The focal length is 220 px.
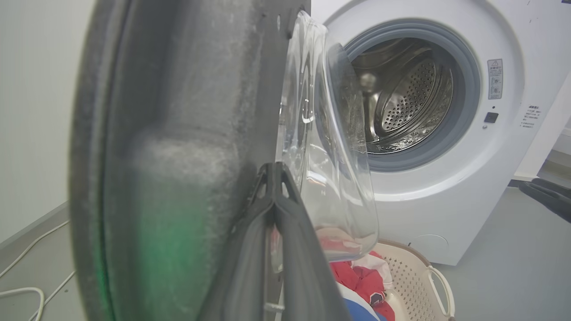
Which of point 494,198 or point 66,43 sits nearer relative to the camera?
point 494,198

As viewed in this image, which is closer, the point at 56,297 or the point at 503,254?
the point at 56,297

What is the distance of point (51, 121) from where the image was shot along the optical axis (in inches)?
26.91

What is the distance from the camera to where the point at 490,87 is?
0.44 metres

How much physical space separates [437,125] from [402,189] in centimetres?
18.4

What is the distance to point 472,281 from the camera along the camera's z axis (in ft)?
2.09

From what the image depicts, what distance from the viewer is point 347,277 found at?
0.52 metres

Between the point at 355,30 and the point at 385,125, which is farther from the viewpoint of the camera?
the point at 385,125

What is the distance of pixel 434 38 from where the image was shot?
421 millimetres

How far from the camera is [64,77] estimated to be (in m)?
0.69

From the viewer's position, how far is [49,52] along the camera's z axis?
2.091 feet

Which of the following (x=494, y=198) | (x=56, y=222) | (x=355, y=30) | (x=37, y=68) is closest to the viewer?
(x=355, y=30)

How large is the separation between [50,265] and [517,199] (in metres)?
1.87

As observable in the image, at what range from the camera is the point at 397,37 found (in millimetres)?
436

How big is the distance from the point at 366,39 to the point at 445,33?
0.492ft

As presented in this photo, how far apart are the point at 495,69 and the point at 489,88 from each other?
0.124 feet

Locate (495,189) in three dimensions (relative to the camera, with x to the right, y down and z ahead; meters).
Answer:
(0.520, 0.086, 0.515)

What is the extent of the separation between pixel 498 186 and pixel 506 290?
371 millimetres

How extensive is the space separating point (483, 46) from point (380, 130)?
515mm

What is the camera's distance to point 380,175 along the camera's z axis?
578 mm

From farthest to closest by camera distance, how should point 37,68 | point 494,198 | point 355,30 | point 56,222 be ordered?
point 56,222 → point 37,68 → point 494,198 → point 355,30

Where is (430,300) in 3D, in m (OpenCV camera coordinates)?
(0.335, 0.333, 0.480)

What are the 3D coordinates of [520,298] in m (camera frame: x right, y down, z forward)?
(0.694, 0.420, 0.584)
